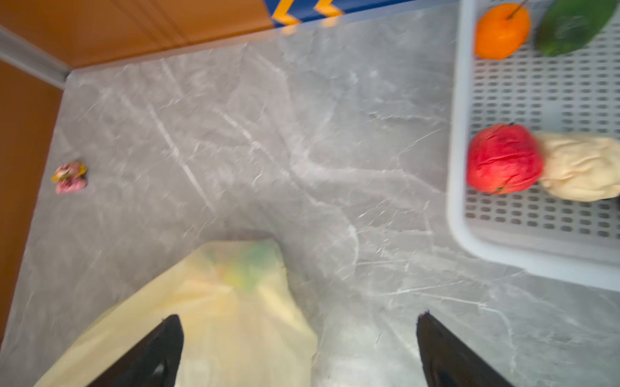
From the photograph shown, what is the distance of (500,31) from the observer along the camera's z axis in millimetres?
301

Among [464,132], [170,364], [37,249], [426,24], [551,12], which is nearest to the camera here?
[170,364]

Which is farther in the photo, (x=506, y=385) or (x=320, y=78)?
(x=320, y=78)

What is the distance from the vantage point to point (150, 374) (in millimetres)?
74

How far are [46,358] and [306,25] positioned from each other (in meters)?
0.786

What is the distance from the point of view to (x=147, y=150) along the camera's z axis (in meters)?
0.470

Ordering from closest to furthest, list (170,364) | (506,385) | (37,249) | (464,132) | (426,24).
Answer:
(506,385) → (170,364) → (464,132) → (426,24) → (37,249)

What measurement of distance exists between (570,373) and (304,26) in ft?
1.903

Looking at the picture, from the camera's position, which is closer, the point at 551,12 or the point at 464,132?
the point at 464,132

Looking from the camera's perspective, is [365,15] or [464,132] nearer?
[464,132]

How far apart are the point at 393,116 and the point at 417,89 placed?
5.1cm

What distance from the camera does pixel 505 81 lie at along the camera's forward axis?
0.328 meters

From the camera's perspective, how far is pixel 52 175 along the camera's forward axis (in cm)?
53.0

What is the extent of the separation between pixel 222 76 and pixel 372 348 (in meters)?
0.498

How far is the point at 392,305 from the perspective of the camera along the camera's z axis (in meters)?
0.319

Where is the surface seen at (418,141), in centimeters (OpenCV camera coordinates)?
(15.5, -7.1, 34.7)

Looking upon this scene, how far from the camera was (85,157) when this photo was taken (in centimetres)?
51.1

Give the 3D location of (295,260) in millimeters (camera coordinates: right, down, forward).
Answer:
(-22, 96, 359)

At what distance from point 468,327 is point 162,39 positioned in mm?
731

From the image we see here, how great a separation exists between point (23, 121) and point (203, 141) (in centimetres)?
48.8

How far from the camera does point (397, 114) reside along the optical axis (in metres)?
0.362

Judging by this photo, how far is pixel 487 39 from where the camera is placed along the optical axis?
1.021 feet

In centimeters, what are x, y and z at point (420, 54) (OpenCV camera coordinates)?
(16.9, -20.0, 36.9)
